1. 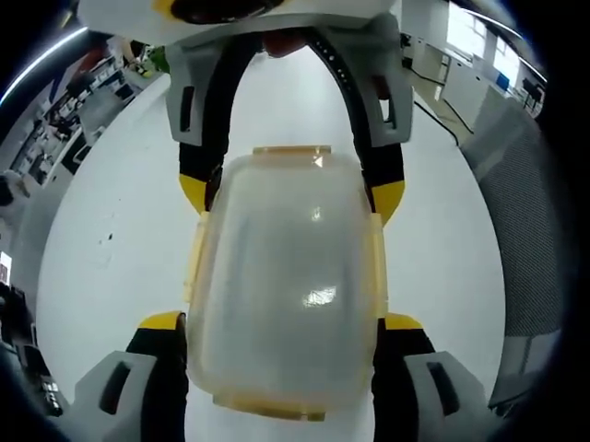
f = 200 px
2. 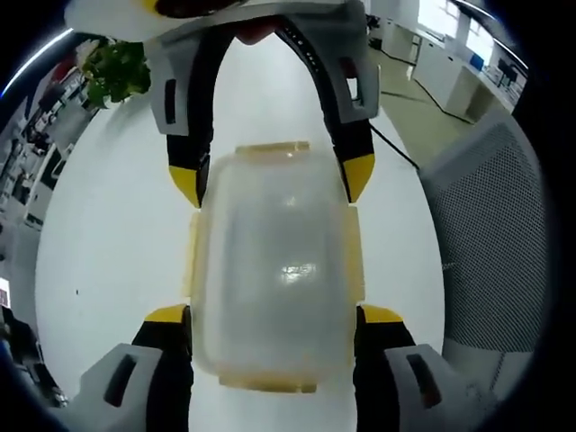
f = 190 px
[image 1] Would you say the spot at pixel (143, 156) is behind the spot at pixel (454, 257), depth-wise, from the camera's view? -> Yes
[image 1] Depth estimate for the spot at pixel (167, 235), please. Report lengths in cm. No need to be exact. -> 21 cm
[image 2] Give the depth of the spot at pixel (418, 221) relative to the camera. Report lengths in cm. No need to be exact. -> 19 cm
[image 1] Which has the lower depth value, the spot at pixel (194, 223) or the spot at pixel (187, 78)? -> The spot at pixel (187, 78)
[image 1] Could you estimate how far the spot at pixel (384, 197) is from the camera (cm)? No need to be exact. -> 10 cm
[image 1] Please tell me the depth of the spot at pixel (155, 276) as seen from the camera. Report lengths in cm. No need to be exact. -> 19 cm
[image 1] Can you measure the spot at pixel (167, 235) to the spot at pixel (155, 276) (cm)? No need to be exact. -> 5 cm
